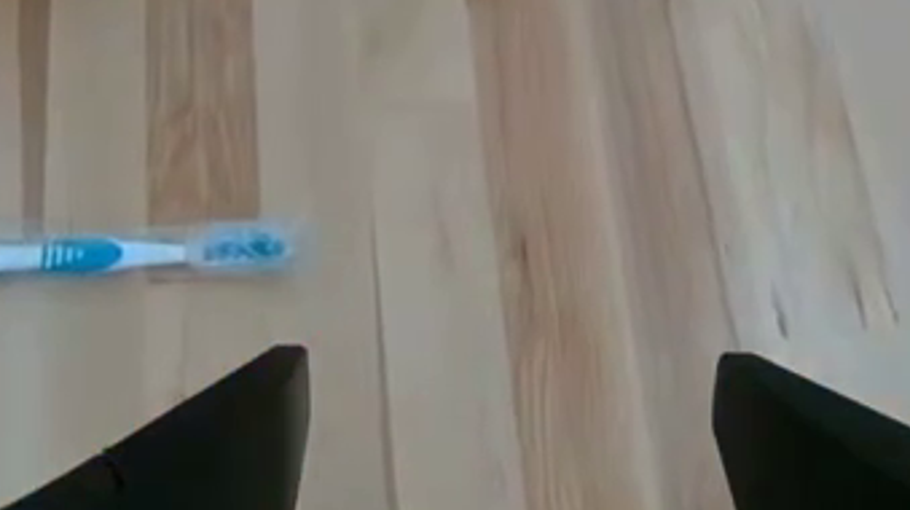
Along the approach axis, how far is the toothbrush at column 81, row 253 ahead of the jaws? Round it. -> 21 centimetres
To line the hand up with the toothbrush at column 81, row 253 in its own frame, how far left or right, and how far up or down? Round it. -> left: 14 centimetres / down: 7 centimetres
